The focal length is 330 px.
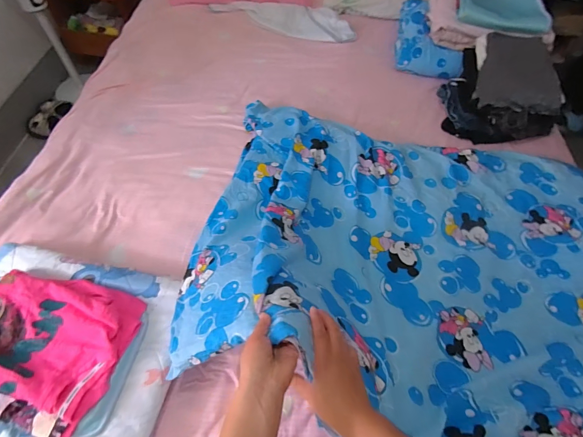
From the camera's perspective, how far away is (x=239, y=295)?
56.9 cm

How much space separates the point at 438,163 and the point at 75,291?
1.026m

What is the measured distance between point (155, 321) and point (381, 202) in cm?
64.6

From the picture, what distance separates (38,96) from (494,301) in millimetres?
2424

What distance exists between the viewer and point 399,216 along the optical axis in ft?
3.069

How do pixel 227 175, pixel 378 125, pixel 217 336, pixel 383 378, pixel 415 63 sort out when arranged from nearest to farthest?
pixel 217 336 → pixel 383 378 → pixel 227 175 → pixel 378 125 → pixel 415 63

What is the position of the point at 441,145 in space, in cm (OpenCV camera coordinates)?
(52.1, -25.8, 113.9)

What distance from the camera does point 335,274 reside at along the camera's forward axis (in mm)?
823

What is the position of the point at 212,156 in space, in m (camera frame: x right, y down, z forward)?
(-0.257, -0.205, 1.075)

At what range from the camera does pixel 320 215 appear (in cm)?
92.1

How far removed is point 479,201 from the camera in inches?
38.75

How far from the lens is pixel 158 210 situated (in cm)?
97.3

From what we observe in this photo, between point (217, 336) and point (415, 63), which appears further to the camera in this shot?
point (415, 63)

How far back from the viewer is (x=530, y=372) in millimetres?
754

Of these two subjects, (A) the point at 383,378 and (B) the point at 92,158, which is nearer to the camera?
(A) the point at 383,378

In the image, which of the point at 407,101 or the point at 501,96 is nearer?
the point at 501,96

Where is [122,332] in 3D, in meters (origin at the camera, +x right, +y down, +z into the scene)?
(-0.347, 0.232, 0.707)

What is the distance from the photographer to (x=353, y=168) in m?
0.974

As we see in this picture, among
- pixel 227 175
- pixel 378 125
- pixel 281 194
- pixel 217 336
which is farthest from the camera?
pixel 378 125

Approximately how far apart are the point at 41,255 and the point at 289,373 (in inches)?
28.18

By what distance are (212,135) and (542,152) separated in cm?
117.4

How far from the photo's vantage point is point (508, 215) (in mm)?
983

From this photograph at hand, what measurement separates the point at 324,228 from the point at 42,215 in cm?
78.9
